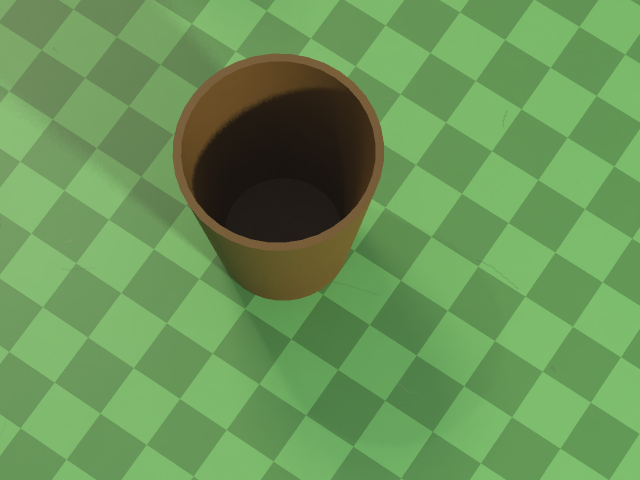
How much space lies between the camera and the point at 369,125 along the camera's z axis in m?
0.790

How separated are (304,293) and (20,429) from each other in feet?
0.393

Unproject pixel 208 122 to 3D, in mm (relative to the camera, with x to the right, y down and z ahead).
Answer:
(-40, -43, 809)

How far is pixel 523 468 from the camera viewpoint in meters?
0.842

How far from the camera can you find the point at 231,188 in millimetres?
862

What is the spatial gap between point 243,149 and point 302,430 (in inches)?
4.29

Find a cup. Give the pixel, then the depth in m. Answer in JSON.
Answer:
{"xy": [279, 170], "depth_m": 0.870}

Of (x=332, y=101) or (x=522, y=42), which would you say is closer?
(x=332, y=101)

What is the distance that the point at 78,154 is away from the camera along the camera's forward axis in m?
0.884

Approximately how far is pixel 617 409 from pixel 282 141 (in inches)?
6.42

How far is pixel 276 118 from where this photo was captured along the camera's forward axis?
83.3 cm

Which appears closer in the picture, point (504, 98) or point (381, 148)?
point (381, 148)

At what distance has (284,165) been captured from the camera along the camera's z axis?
0.866 meters

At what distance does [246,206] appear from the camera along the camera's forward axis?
0.872m

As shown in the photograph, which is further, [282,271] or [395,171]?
[395,171]

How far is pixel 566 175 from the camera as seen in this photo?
0.880 metres

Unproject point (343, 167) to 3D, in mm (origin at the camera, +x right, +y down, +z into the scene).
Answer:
(9, -27, 841)
